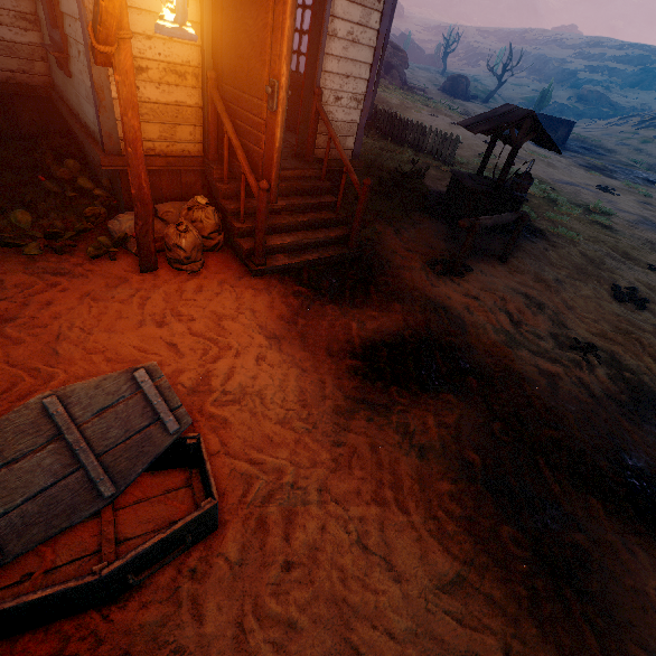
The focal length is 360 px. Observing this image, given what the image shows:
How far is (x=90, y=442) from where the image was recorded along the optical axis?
2.08 meters

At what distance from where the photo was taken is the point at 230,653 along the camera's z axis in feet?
6.08

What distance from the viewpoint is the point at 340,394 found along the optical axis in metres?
3.30

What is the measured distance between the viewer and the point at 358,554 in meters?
2.29

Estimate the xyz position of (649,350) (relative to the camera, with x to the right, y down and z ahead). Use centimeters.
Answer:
(452, 32, 495)

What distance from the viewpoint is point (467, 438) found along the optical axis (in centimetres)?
319

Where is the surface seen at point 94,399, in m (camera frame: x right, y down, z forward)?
(-1.36, 0.41, 2.13)

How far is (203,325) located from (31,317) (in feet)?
4.93

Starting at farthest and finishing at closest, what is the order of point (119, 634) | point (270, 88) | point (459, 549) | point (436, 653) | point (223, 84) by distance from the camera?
point (223, 84)
point (270, 88)
point (459, 549)
point (436, 653)
point (119, 634)

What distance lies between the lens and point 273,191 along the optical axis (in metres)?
4.08

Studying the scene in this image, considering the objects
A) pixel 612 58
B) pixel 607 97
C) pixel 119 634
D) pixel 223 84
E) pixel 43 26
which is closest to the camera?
pixel 119 634

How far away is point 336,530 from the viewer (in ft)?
7.78

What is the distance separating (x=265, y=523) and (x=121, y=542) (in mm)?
820

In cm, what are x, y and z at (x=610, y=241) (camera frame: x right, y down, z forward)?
(732, -225, 907)

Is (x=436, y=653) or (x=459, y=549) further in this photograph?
(x=459, y=549)

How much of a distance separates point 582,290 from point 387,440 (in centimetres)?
537

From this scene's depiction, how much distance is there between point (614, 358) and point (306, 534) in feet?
15.3

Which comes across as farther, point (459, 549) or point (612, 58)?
point (612, 58)

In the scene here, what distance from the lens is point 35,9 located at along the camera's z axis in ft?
19.3

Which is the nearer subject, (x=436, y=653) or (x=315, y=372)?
(x=436, y=653)

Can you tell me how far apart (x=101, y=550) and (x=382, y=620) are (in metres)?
1.63

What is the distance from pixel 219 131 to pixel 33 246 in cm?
258

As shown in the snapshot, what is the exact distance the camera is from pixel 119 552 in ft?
6.81
